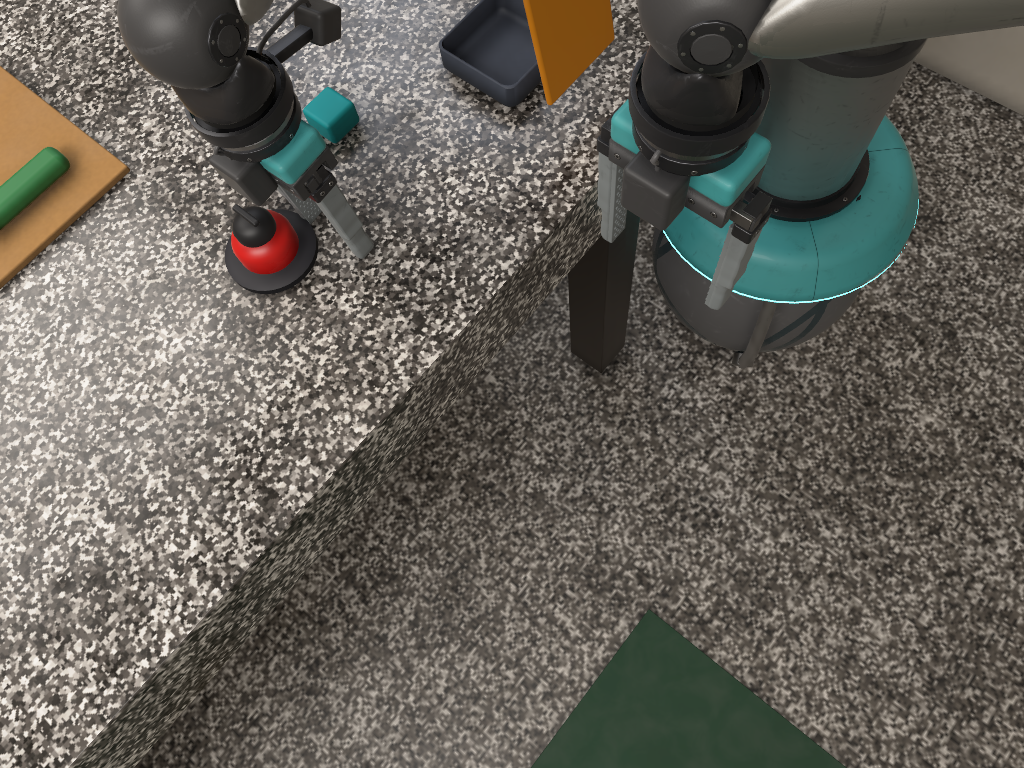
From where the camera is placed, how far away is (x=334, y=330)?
640 mm

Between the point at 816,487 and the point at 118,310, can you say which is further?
the point at 816,487

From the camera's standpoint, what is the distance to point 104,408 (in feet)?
2.075

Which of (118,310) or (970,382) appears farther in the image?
(970,382)

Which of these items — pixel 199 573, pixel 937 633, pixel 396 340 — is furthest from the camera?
pixel 937 633

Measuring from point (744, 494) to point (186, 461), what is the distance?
0.950 meters

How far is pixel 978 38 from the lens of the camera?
145.2cm

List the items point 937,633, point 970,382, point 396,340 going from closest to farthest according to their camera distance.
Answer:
point 396,340 < point 937,633 < point 970,382

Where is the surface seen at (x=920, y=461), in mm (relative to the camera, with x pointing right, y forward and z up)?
(678, 1293, -129)

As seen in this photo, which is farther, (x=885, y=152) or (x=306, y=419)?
(x=885, y=152)

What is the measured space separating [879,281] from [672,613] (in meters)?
0.709

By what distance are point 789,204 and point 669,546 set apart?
1.886ft

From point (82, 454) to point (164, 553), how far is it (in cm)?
11.3

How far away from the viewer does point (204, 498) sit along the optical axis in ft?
1.961

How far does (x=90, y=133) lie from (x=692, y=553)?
3.329 feet

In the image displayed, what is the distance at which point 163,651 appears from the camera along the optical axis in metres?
0.559

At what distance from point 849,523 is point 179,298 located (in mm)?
1071

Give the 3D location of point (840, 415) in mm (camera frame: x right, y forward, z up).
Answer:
(561, 1333, -54)

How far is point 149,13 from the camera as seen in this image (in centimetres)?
41.4

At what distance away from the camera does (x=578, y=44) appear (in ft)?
2.088

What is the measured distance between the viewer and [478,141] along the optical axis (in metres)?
0.695

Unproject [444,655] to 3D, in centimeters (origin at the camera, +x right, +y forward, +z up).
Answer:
(-10.8, 124.8, -43.5)

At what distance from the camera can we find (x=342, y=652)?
126.4 cm
